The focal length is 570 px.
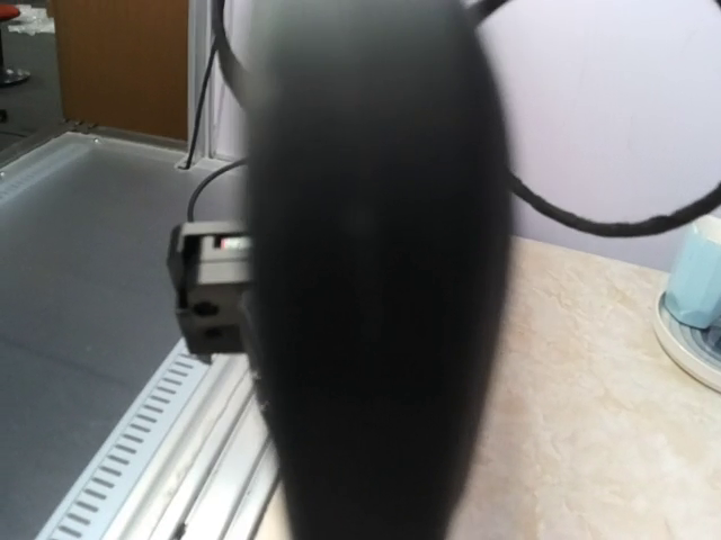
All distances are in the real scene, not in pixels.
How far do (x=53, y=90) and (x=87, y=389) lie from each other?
3751mm

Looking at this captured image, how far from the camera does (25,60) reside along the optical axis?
13.092 ft

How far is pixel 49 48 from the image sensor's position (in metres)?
4.304

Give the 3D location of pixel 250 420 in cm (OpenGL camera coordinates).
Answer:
(-8.2, -11.7, -43.8)

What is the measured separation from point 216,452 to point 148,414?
0.215 feet

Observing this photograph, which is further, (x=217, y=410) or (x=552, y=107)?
(x=552, y=107)

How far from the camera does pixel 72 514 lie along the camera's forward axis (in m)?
0.343

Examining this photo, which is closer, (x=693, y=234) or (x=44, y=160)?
(x=693, y=234)

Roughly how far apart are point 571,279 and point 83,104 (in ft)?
4.735

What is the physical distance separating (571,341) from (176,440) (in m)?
0.397

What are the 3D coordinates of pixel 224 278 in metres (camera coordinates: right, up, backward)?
(-0.037, -0.002, -0.162)

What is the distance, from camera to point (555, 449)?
0.448 m

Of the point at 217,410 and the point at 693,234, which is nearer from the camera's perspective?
the point at 217,410

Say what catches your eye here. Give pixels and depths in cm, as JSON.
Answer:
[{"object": "brown panel", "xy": [118, 62], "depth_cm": 143.0}, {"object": "grey floor", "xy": [79, 282], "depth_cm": 54.9}]

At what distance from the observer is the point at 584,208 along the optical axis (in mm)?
756

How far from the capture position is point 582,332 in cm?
58.6

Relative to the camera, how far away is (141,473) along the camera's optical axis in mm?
381

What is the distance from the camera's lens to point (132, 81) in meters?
1.450
